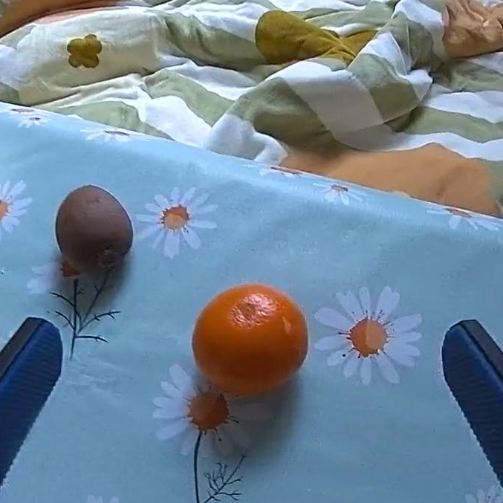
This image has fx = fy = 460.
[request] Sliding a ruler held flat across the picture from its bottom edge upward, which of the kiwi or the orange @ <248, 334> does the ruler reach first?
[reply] The orange.
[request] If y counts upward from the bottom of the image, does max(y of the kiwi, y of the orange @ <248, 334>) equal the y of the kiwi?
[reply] Yes.
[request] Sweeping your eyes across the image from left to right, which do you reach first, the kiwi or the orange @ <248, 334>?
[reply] The kiwi.
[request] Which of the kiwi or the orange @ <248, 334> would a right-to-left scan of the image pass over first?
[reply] The orange.
